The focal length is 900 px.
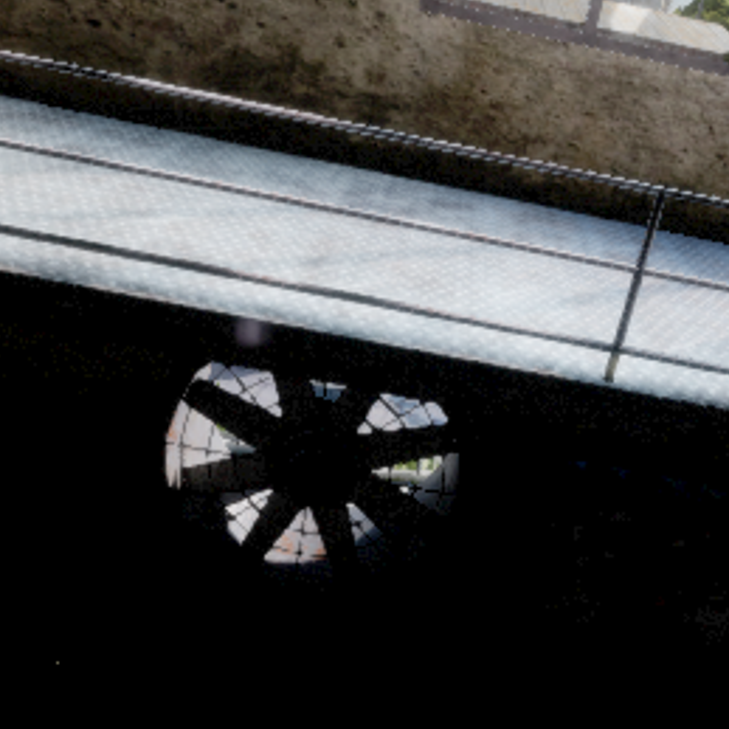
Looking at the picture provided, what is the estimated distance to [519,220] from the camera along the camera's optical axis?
4787mm

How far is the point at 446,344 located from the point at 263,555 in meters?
3.79

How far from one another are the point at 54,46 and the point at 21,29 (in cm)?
19

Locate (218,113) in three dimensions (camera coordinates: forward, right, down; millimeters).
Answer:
(5226, -807, -1432)

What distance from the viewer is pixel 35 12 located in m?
5.13

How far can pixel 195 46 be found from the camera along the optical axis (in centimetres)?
510

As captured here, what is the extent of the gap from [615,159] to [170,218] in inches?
103

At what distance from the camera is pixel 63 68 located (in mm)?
2762

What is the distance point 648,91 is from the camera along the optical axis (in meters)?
4.88

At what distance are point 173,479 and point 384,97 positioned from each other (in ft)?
9.59

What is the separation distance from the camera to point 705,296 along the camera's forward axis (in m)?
4.07

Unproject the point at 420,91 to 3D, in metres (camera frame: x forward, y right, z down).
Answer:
(5.03, 0.33, -1.54)

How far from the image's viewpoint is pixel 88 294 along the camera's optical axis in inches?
119

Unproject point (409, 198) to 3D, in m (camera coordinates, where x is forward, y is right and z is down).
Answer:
(4.82, 0.26, -0.90)

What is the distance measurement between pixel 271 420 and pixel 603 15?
2435 centimetres

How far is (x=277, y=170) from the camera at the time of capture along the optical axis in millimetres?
4877

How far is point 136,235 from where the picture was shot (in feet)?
11.6
